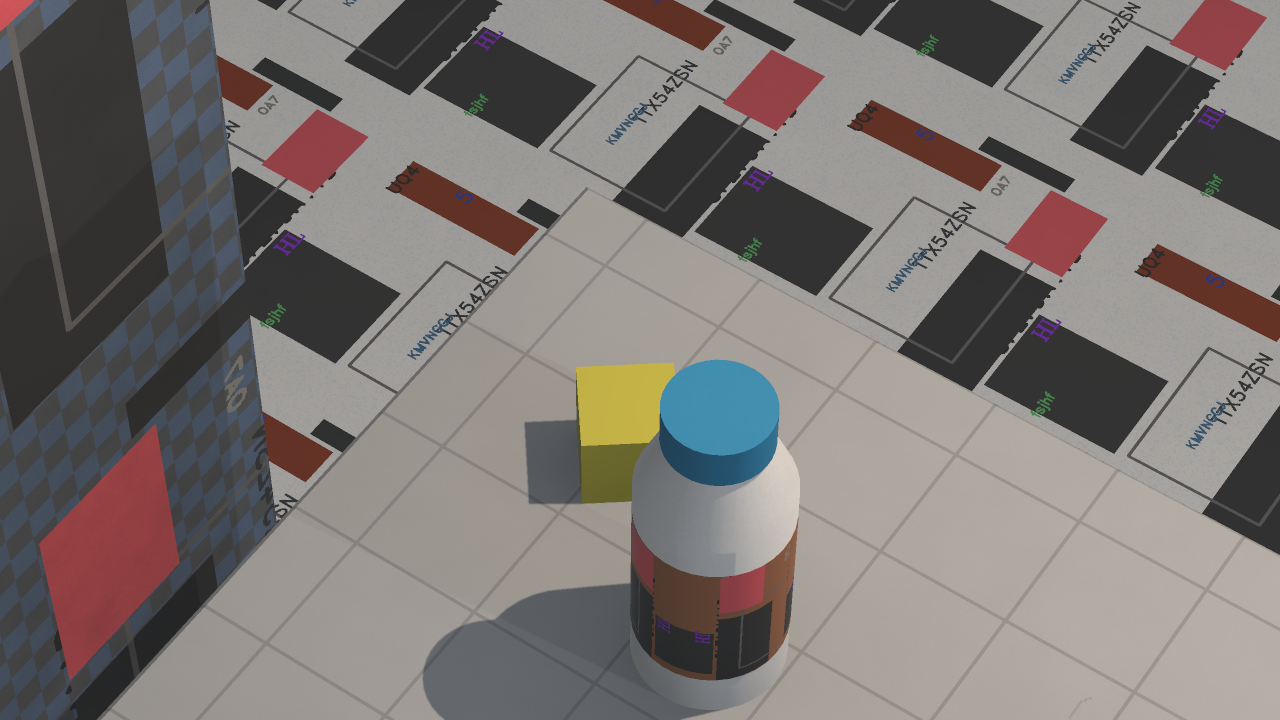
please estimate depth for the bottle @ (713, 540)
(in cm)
87.8 centimetres
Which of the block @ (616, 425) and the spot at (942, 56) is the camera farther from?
the spot at (942, 56)
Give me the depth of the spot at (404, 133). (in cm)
229.3 centimetres
